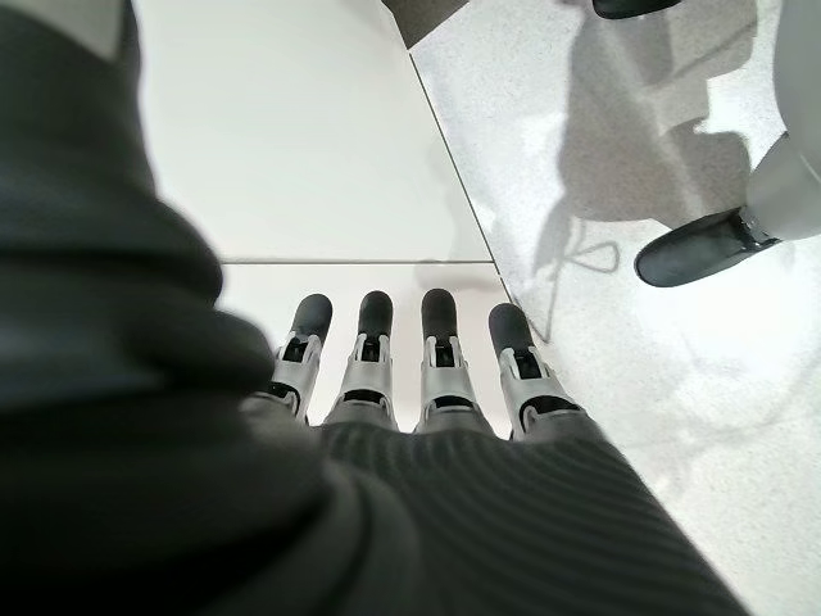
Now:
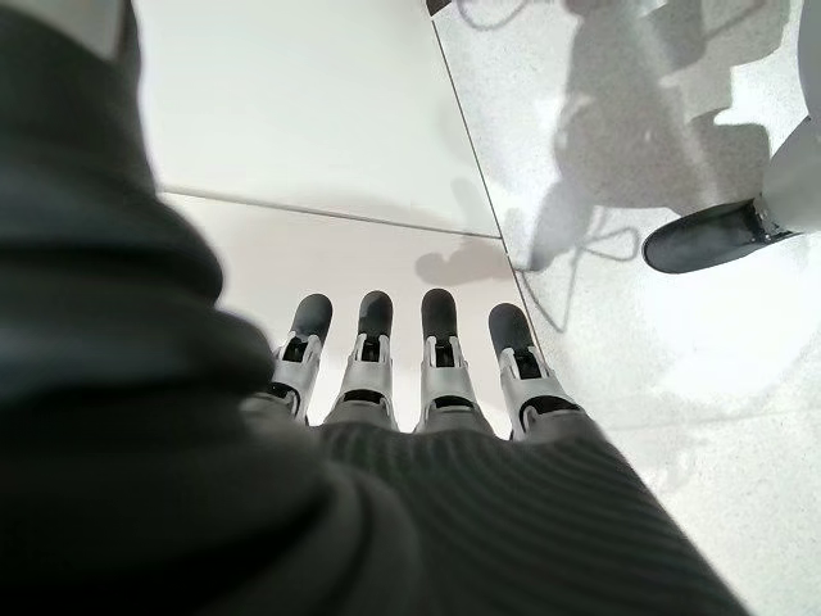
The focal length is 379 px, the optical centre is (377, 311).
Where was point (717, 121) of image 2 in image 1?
[697, 131]
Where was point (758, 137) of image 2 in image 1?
[738, 149]
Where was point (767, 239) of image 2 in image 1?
[757, 246]
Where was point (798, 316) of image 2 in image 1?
[795, 322]
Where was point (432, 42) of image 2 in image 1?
[412, 77]
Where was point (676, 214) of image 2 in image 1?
[665, 228]
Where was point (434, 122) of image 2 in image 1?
[419, 153]
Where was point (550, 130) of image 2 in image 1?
[532, 152]
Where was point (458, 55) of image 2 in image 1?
[437, 85]
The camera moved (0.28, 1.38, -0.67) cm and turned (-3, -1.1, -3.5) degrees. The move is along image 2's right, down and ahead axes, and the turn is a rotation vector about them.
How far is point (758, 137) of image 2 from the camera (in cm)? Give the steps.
In image 1: (738, 149)
Lens distortion: too large to triangulate
Depth ≈ 39.6 cm
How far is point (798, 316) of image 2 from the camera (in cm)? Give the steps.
In image 1: (795, 322)
Lens distortion: too large to triangulate
Depth ≈ 39.1 cm
